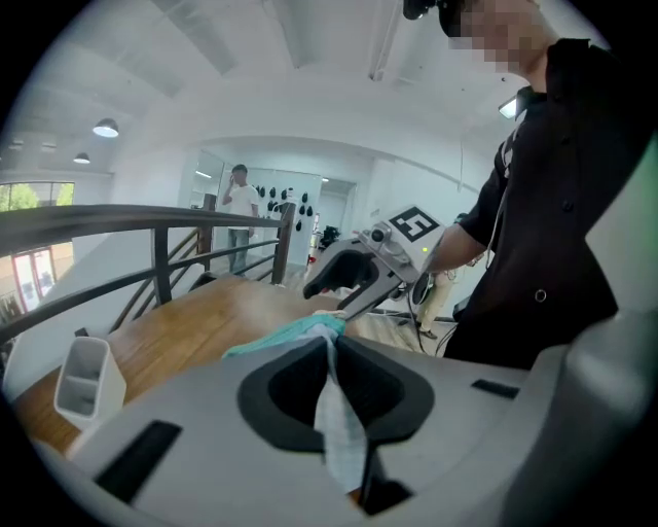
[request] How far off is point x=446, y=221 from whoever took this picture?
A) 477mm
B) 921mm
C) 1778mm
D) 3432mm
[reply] C
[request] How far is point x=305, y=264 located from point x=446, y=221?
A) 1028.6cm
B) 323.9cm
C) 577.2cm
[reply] B
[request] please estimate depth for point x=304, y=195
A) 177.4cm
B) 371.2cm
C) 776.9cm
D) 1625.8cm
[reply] B
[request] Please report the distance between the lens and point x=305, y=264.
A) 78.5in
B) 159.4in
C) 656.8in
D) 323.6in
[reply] B
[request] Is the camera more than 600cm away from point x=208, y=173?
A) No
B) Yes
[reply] A
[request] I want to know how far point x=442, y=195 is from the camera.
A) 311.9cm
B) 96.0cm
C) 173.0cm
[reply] C
